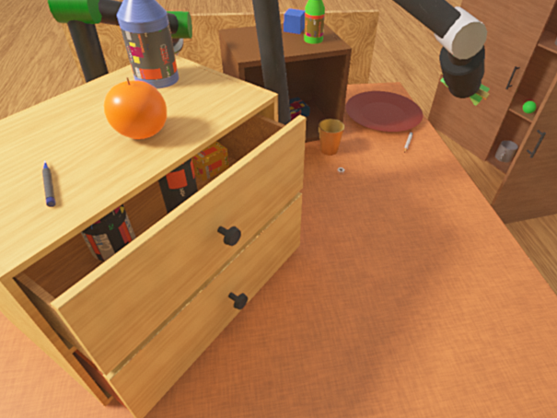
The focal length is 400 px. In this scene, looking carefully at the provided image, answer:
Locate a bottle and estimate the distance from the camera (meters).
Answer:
[314,18], 0.940 meters

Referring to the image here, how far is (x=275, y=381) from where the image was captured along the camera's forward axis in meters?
0.646

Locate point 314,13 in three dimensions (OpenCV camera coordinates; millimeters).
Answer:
(84, -450, 931)

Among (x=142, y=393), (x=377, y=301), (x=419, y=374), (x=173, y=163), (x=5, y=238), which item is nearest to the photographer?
(x=5, y=238)

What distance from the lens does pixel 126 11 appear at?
1.934 feet

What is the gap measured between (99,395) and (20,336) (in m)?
0.213

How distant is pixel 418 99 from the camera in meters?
2.568

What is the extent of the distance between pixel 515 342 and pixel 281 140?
54.0cm

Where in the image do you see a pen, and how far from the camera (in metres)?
(48,186), 0.479 metres

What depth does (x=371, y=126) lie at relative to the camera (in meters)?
1.147

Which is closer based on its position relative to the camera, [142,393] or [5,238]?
[5,238]

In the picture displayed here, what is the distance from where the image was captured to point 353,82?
170.9 cm

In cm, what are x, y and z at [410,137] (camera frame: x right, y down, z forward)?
(37.1, -20.1, 111.7)

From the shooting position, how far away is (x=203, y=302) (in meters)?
0.606

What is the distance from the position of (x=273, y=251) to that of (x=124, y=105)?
0.355 metres

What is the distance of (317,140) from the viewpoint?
44.13 inches

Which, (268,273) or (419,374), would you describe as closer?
(419,374)

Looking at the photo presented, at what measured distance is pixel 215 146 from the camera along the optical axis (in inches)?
28.99

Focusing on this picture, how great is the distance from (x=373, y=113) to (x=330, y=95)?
0.588 feet

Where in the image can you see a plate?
(384,110)
